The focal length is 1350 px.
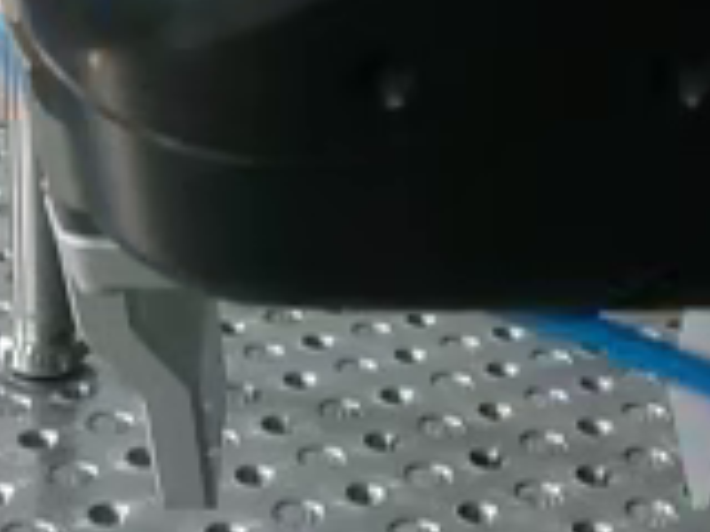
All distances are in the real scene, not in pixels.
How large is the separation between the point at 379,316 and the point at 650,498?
8.6 cm

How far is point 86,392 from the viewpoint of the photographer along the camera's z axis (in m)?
0.263

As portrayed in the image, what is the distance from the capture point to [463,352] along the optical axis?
0.966 feet

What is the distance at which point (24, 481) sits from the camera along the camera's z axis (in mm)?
228

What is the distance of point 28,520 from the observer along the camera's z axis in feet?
0.711

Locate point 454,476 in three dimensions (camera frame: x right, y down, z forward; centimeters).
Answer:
(1.8, 3.8, 24.3)

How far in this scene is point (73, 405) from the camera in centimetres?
25.5

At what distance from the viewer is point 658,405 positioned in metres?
0.278

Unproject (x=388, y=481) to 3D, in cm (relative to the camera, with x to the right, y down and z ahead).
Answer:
(0.6, 3.9, 23.9)

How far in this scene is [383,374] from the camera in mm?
279

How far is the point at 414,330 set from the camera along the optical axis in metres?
0.302

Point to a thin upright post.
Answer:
(42, 277)
